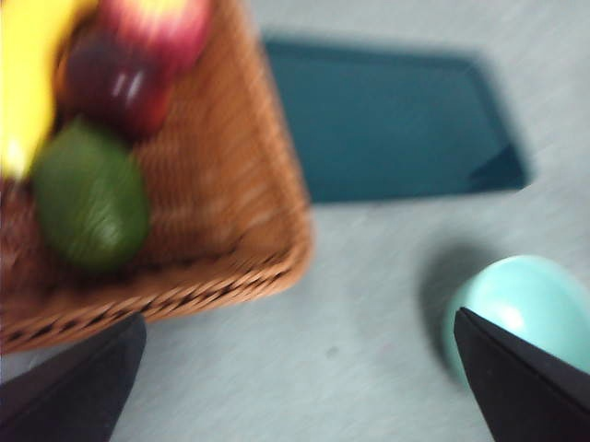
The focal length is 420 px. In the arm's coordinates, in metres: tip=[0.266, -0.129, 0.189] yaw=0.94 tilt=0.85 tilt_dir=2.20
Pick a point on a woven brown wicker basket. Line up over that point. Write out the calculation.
Woven brown wicker basket: at (231, 267)
Spot straight below the gripper: (219, 374)
Offset right in the picture ≈ -0.003 m
Offset up in the picture ≈ 0.058 m
Picture right, in the arm's axes = (cos(yaw), sin(yaw)) = (cos(0.94), sin(0.94)) = (0.590, 0.808)
Picture up, in the arm's axes = (-sin(yaw), cos(yaw)) = (-0.808, 0.590)
Move = offset right * picture right + offset up * picture up = -0.003 * (0.590, 0.808) + 0.058 * (-0.808, 0.590) = (-0.049, 0.032) m
Goal = tip + move = (0.266, -0.129) + (-0.049, 0.032) = (0.217, -0.097) m
Length of the move = sqrt((-0.049)^2 + 0.032^2) = 0.059 m
Lined up before the move (within 0.02 m)? 0.059 >= 0.02, so no
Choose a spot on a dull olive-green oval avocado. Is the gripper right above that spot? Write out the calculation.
Dull olive-green oval avocado: at (90, 195)
Spot straight below the gripper: (219, 374)
Offset right in the picture ≈ -0.084 m
Offset up in the picture ≈ 0.084 m
Picture right, in the arm's axes = (cos(yaw), sin(yaw)) = (cos(0.94), sin(0.94)) = (0.590, 0.808)
Picture up, in the arm's axes = (-sin(yaw), cos(yaw)) = (-0.808, 0.590)
Move = offset right * picture right + offset up * picture up = -0.084 * (0.590, 0.808) + 0.084 * (-0.808, 0.590) = (-0.117, -0.018) m
Goal = tip + move = (0.266, -0.129) + (-0.117, -0.018) = (0.149, -0.147) m
Length of the move = sqrt((-0.117)^2 + (-0.018)^2) = 0.118 m
Lined up (within 0.02 m)? 0.118 >= 0.02, so no
